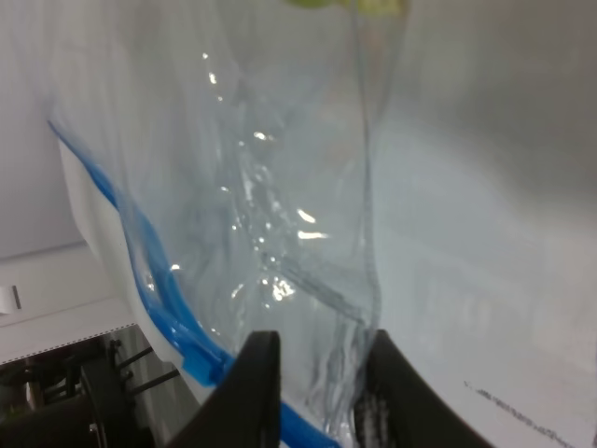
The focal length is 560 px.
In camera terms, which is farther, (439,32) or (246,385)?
(439,32)

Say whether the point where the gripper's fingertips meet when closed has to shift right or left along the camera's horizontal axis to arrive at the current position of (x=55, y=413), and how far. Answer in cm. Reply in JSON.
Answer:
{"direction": "left", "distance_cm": 26.0}

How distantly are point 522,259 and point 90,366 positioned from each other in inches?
23.36

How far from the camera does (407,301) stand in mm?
182

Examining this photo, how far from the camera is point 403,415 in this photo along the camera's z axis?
0.309 ft

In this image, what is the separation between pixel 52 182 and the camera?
89.4 cm

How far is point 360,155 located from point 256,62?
0.074 m

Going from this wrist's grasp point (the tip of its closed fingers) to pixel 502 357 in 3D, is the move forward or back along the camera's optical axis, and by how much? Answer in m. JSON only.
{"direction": "forward", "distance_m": 0.032}

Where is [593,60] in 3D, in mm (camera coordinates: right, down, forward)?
(59, -33, 113)

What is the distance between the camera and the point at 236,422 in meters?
0.085

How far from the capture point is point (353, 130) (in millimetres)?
186

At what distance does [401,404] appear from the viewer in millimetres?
95

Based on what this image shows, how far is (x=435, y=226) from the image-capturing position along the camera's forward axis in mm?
163

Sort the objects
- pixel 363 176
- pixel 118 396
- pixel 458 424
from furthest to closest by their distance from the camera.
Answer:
pixel 118 396 → pixel 363 176 → pixel 458 424

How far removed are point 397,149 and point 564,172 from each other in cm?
5.4

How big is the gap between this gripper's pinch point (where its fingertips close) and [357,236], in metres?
0.085

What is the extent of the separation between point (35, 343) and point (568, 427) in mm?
1689

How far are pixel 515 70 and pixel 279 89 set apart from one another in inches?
4.43

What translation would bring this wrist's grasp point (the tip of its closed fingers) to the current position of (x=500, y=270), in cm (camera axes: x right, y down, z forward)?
(4.8, -2.0, 2.6)

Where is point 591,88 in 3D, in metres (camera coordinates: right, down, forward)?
(0.059, -0.028, 0.114)

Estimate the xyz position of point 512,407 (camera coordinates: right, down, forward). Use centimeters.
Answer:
(5.8, 4.8, 15.3)

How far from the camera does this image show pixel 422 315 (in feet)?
0.582

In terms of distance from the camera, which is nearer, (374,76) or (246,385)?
(246,385)

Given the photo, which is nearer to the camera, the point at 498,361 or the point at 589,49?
the point at 589,49

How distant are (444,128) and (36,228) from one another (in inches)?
36.23

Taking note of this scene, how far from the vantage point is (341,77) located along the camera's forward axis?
0.185 m

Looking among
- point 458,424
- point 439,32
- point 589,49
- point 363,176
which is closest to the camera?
point 458,424
